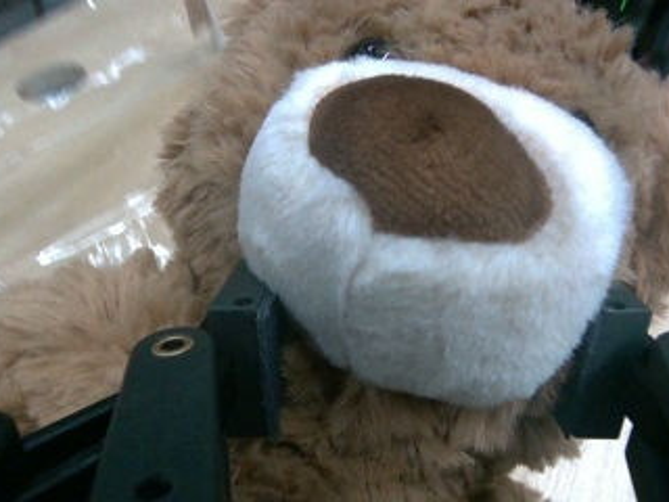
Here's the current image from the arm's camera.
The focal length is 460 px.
> What depth does the camera see the teddy bear at 425,210 at? Use cm.
Roughly 6.9 cm.
> Find the depth of the surface at 157,113. Use cm.
Roughly 32.6 cm.
> Need to know the nearer one: the surface at 540,199 or the bin at 57,137.
The surface at 540,199.
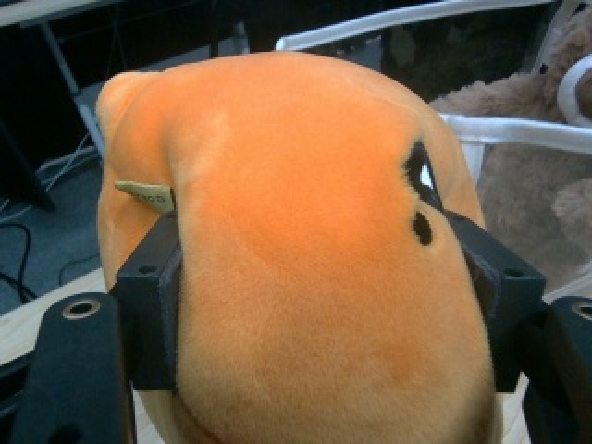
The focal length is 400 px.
> What depth does the camera see the surface at 317,365 at? Use cm.
Roughly 6.8 cm.
> Find the depth of the orange plush toy at 298,250. Use cm.
Roughly 7.6 cm.
> Need to know the nearer one: the surface at 215,34 or the surface at 141,45.
The surface at 215,34.
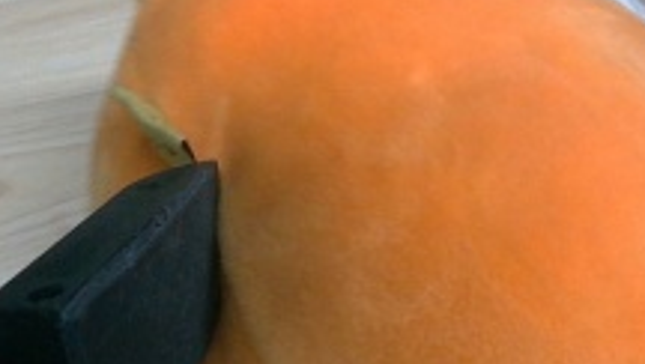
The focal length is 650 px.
> What depth does the camera see the surface at 19,198 at? Use cm.
Roughly 18.3 cm.
> Find the depth of the surface at 141,204. Use cm.
Roughly 8.6 cm.
> Need to know the nearer one: the surface at 73,40 or the surface at 61,207.
The surface at 61,207.
